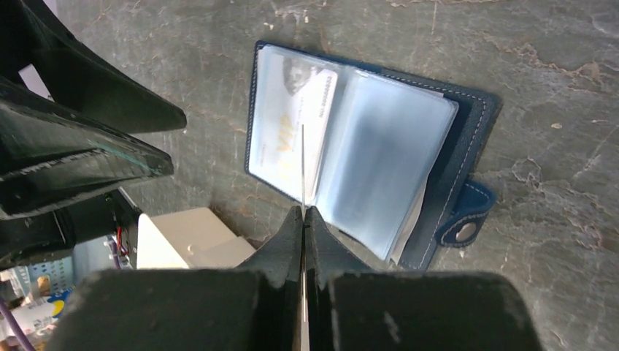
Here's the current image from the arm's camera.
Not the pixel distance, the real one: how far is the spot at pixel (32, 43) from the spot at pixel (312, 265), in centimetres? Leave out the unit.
21.4
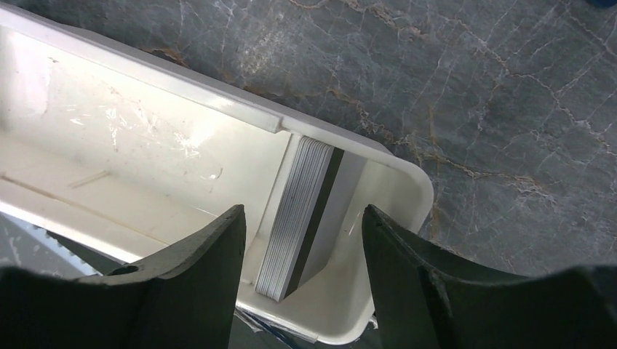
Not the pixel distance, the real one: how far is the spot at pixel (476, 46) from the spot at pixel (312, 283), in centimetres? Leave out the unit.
15.4
